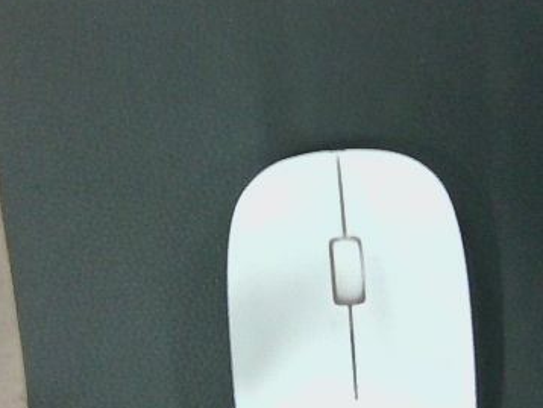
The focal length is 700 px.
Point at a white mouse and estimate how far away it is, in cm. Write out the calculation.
Position in the image: (351, 335)
Opposite edges: (233, 365), (472, 351)
Span in pixels = sqrt((472 - 233)^2 + (365 - 351)^2) = 239 px
True span ≈ 5.7 cm
Depth = focal length * true span / span in pixels = 700 * 5.7 / 239 = 16.7 cm
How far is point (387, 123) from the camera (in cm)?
17.7
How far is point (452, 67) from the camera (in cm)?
17.5
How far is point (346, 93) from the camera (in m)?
0.176
